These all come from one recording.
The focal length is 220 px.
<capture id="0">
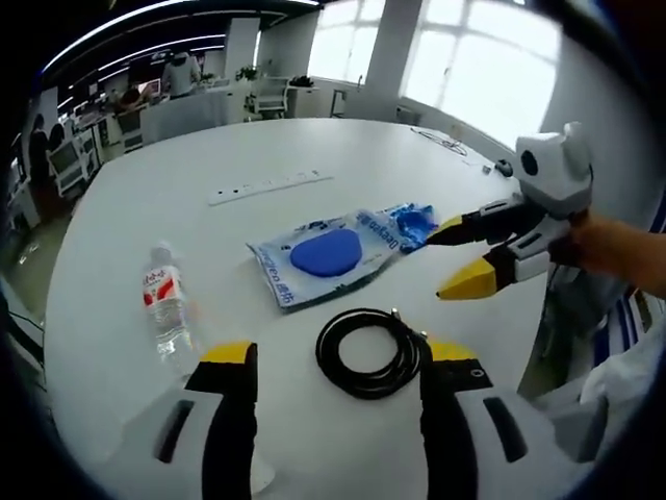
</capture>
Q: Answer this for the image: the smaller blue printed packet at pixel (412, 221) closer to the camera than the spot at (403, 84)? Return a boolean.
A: True
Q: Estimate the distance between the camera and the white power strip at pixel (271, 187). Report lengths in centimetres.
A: Roughly 43.0 cm.
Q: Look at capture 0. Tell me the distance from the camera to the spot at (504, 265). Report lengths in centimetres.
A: Roughly 12.8 cm.
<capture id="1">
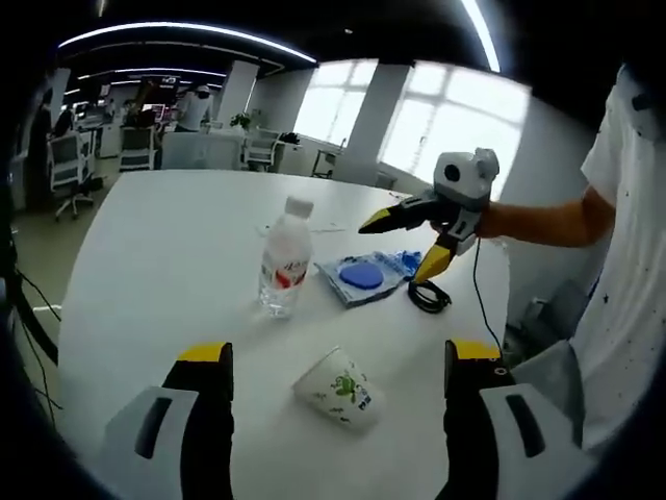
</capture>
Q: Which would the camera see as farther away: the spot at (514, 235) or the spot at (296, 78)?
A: The spot at (296, 78).
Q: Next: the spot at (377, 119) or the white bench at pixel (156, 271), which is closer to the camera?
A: The white bench at pixel (156, 271).
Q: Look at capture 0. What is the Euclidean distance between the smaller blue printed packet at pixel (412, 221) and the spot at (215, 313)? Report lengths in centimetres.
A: Roughly 36.6 cm.
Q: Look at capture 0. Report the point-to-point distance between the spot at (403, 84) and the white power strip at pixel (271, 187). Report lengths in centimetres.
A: Roughly 273.8 cm.
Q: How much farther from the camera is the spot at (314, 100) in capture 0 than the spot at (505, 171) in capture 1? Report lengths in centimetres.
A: 101.2 cm.
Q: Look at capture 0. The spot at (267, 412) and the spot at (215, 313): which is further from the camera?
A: The spot at (215, 313).
